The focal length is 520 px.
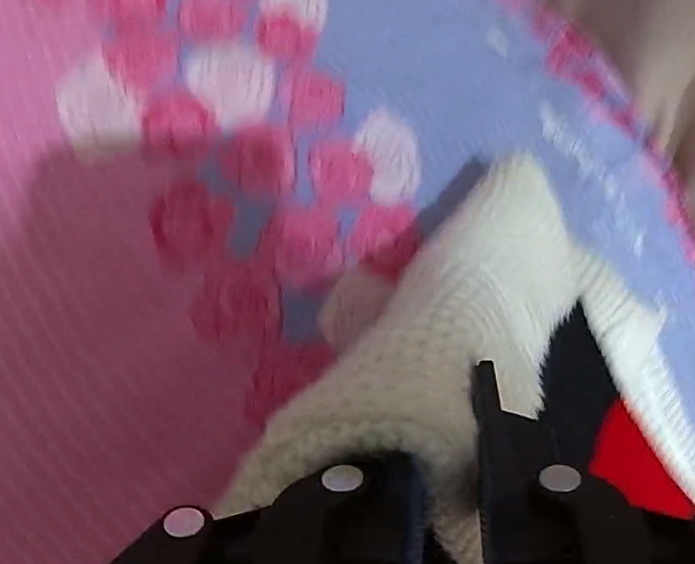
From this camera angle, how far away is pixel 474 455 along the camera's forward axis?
95 millimetres

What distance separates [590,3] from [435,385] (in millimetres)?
354

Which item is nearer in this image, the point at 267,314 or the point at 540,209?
the point at 267,314

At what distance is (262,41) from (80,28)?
0.260 ft

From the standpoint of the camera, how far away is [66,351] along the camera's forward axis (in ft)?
0.47

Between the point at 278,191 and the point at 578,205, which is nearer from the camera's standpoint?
the point at 278,191

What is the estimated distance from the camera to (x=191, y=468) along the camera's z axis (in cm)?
15.1

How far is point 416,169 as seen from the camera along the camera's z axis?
0.23m

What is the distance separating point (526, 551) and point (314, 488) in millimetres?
34

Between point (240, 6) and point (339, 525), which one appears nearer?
point (339, 525)

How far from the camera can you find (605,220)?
0.963 feet

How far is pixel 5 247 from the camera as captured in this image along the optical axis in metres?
0.14

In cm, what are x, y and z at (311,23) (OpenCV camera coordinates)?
(-2.1, -11.8, 22.0)

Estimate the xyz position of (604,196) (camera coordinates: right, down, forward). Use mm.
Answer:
(164, -54, 302)

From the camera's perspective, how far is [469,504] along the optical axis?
97 millimetres

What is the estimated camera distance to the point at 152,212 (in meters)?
0.17

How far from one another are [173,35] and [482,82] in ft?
0.55

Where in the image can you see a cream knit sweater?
(454,303)
